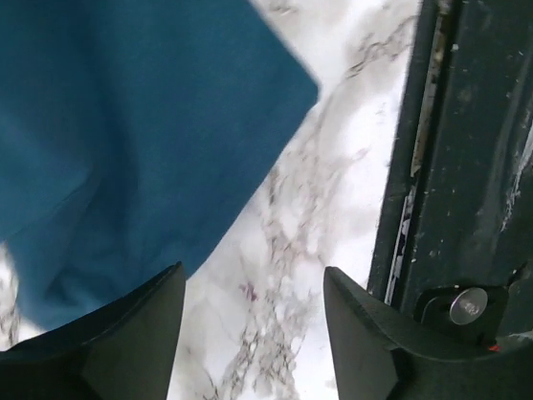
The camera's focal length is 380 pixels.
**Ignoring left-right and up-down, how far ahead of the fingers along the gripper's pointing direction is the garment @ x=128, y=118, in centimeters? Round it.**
Around 5 centimeters to go.

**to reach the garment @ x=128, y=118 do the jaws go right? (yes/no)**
no

